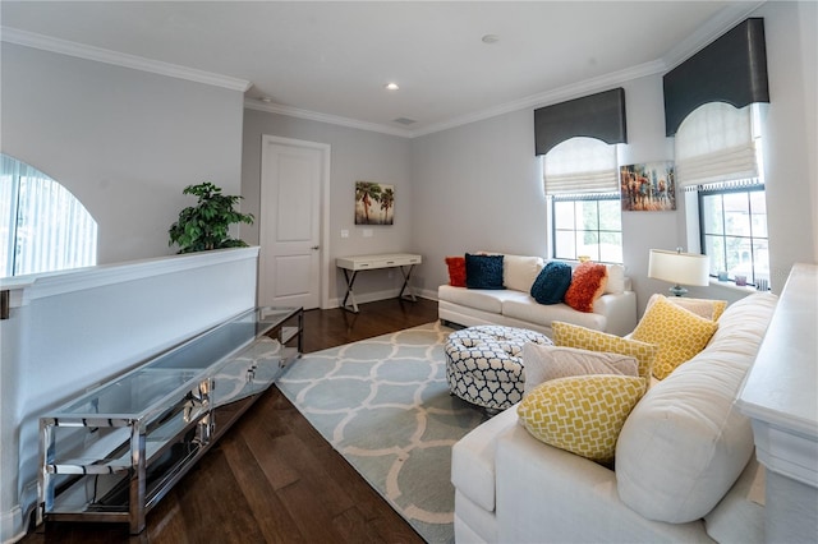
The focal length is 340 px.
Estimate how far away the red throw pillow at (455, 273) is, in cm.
432.8
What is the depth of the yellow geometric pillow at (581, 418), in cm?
96.9
